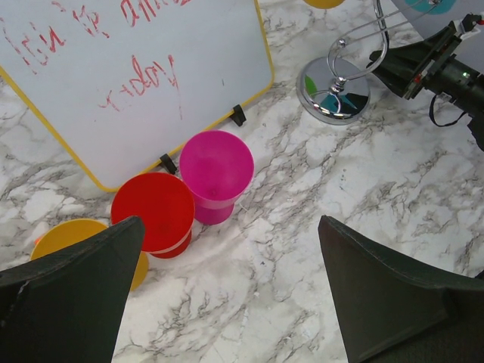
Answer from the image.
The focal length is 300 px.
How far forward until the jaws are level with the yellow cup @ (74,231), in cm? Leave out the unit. 7.0
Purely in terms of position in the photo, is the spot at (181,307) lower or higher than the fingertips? lower
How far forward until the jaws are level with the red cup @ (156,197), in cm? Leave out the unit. 12.7
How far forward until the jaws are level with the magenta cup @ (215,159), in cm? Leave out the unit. 19.7
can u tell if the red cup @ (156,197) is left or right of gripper left
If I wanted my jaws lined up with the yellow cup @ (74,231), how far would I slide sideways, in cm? left: 16.0
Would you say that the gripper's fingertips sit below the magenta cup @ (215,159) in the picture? yes
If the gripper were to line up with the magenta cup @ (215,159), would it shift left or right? left
